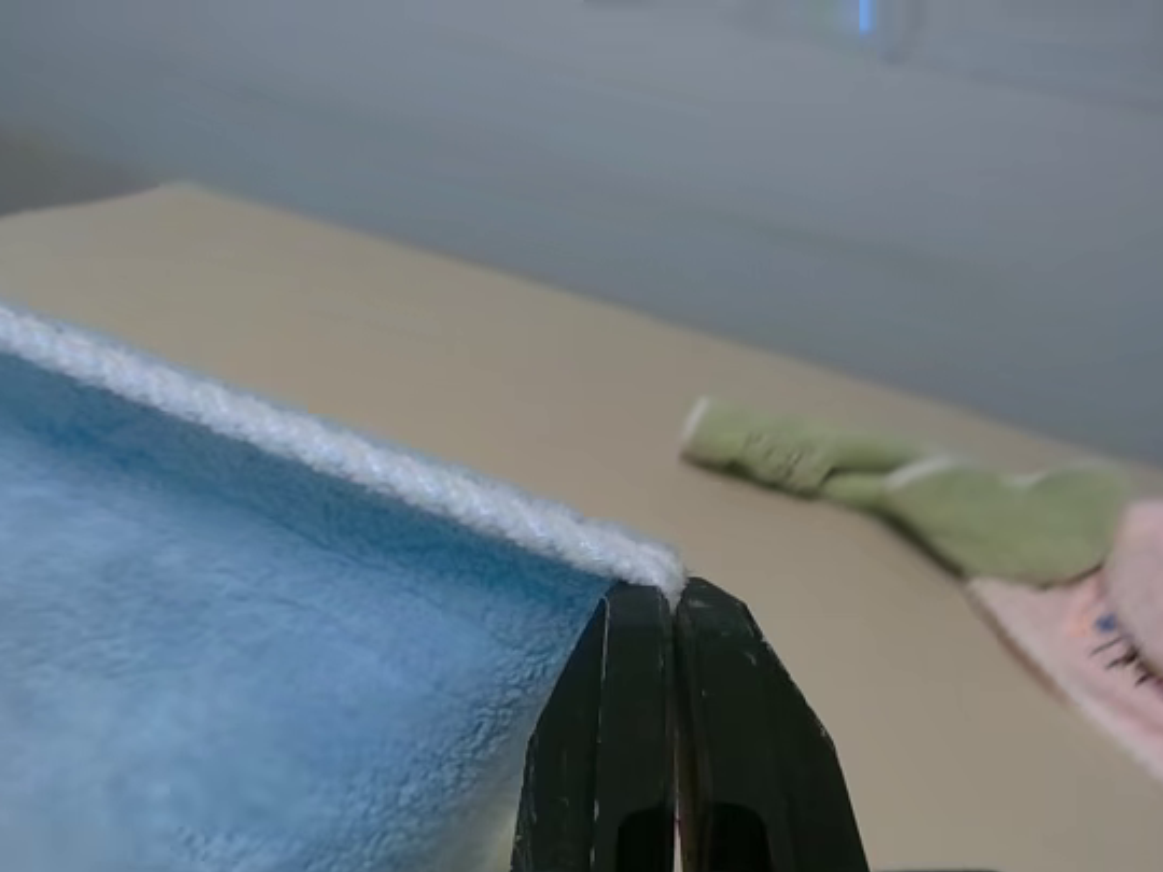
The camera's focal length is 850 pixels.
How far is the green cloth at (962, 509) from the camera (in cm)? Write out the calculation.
True size ≈ 26.6 cm
Opposite edges: (717, 469), (1115, 534)
Size in the image = √((1115 − 717)² + (534 − 469)²) = 403 px
Depth = focal length × true size ÷ size in the image = 850 × 26.6 ÷ 403 = 56.1 cm
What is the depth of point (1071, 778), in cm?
42.5
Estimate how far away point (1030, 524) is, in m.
0.55
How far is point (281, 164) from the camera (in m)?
1.23
